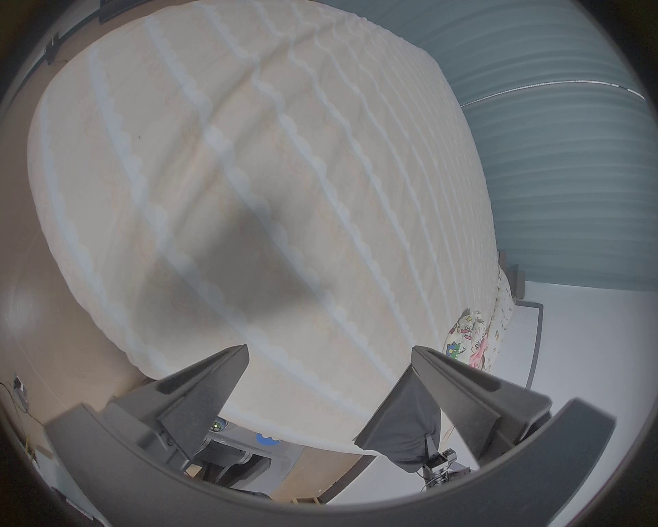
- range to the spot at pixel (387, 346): 256 millimeters
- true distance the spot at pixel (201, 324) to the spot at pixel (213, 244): 65 millimeters
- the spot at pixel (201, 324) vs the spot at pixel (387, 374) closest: The spot at pixel (201, 324)
